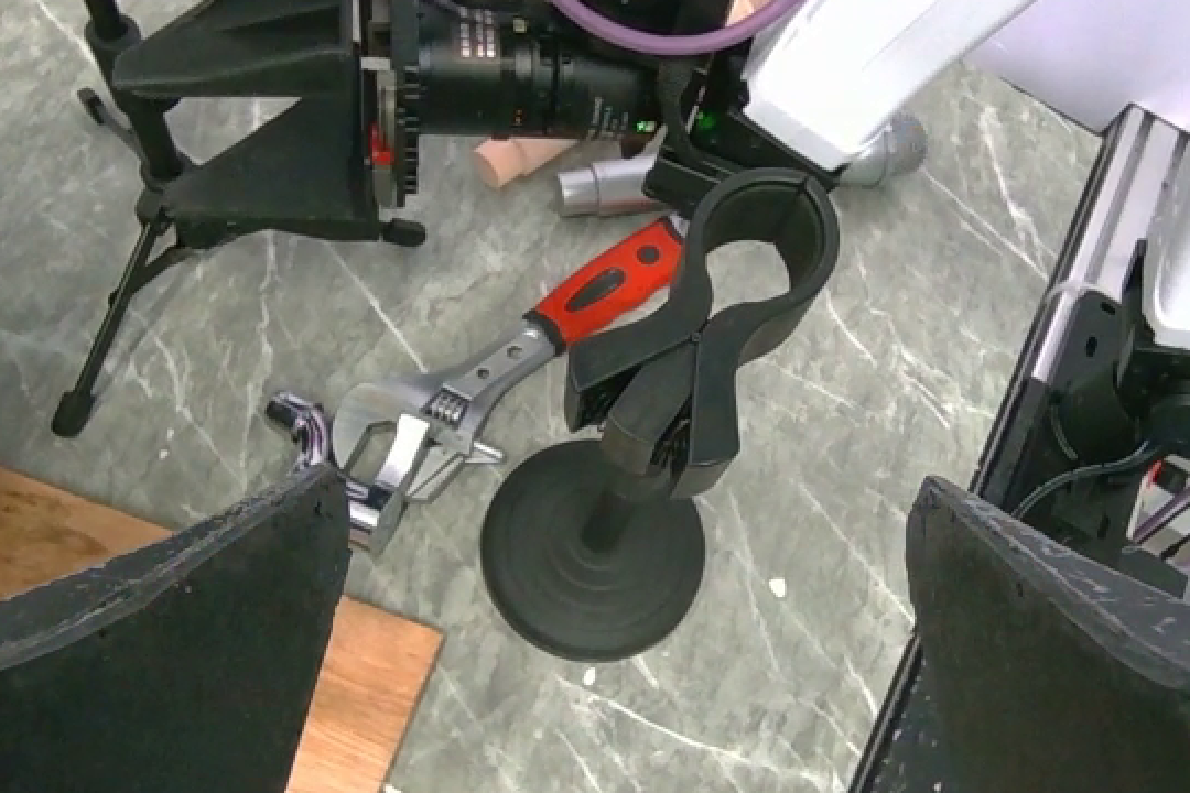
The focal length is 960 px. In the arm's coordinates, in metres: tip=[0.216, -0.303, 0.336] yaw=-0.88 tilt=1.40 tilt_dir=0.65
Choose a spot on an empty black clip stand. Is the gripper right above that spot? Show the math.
Empty black clip stand: at (682, 373)
Where the gripper would land: (497, 759)
Gap right in the picture ≈ 0.028 m
Gap up in the picture ≈ 0.070 m
Picture right, in the arm's axes = (cos(yaw), sin(yaw)) = (cos(-0.88), sin(-0.88)) = (0.637, -0.771)
Picture up, in the arm's axes = (-sin(yaw), cos(yaw)) = (0.771, 0.637)
Move = gap right × picture right + gap up × picture up = 0.028 × (0.637, -0.771) + 0.070 × (0.771, 0.637) = (0.072, 0.023) m
Target = tip + move = (0.216, -0.303) + (0.072, 0.023) = (0.288, -0.280) m
Distance to move = √(0.072² + 0.023²) = 0.076 m
Lined up (within 0.02 m)? 0.076 ≥ 0.02, so no
